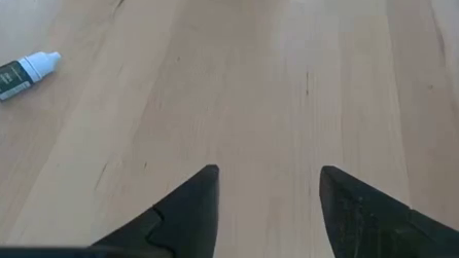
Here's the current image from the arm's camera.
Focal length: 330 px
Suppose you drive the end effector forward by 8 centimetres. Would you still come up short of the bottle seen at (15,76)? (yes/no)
yes
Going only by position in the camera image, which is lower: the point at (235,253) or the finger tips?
In the camera image, the point at (235,253) appears lower than the finger tips.
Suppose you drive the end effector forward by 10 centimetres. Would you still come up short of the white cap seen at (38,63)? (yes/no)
yes
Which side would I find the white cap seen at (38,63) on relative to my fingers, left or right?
Left for the white cap seen at (38,63).
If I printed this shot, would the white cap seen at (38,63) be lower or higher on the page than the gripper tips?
The white cap seen at (38,63) is higher in the shot.
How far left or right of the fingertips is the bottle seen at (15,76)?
It comes to 154 millimetres left.
